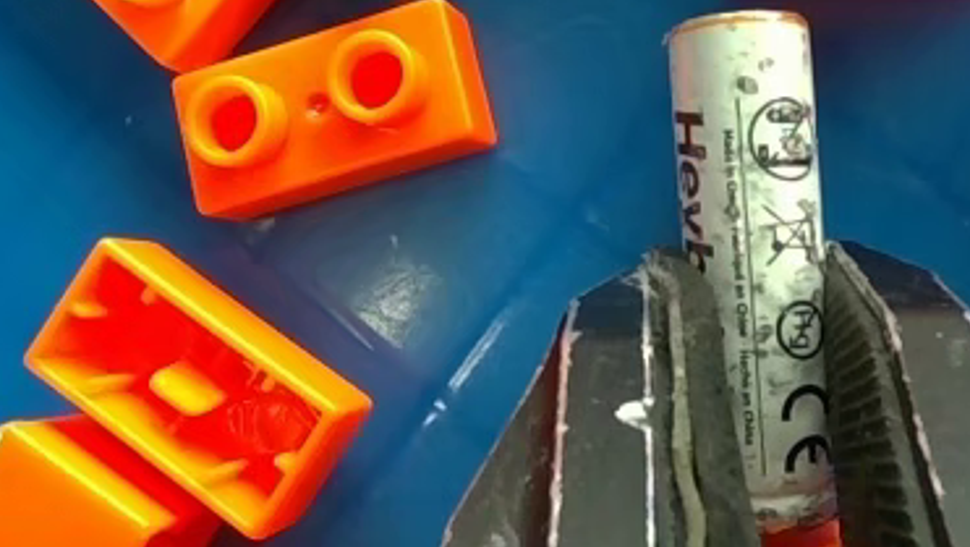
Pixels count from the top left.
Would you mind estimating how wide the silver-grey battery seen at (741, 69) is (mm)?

10 mm

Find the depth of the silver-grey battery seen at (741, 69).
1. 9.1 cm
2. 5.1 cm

1.

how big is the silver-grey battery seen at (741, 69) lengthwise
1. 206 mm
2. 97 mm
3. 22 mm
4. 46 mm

4.

